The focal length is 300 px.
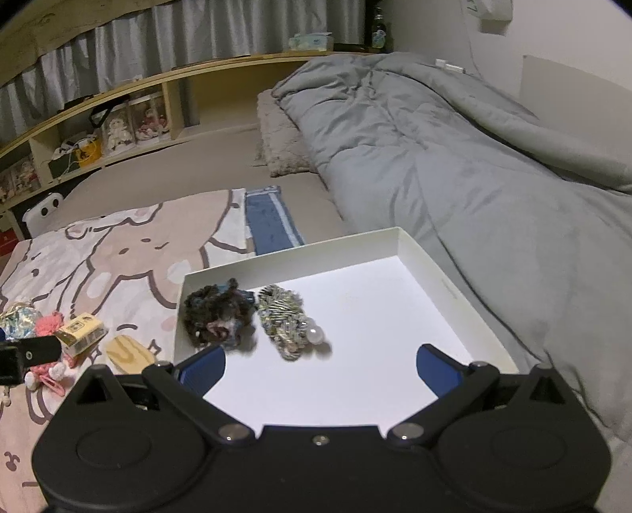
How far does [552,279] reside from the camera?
0.220 metres

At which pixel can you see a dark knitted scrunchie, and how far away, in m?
(220,315), 0.320 m

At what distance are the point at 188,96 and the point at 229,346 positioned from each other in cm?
128.0

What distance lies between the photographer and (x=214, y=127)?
112.5 centimetres

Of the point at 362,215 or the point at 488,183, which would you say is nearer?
the point at 488,183

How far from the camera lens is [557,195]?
0.322 m

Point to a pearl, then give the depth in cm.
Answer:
[289,321], 31.6 cm

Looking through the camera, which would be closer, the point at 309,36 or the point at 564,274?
the point at 564,274

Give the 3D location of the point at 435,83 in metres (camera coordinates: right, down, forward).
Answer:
(0.304, -0.455, 0.629)

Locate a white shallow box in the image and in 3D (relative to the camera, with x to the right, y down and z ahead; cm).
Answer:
(448, 284), at (15.7, 3.2, 32.4)

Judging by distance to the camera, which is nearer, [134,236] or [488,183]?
[488,183]

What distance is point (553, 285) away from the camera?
215mm

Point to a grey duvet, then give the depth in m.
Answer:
(456, 156), 0.430 m

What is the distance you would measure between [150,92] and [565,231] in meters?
1.330

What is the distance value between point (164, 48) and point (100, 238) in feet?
3.491

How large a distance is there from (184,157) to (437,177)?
2.761 feet

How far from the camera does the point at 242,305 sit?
33.5 cm

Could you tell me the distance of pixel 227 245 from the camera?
0.486 metres

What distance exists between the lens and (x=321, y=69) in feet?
2.360

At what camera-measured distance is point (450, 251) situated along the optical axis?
34.6 cm

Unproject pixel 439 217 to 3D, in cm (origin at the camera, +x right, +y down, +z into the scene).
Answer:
(16.9, -5.4, 37.8)

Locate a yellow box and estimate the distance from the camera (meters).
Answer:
(80, 332), 0.308 meters
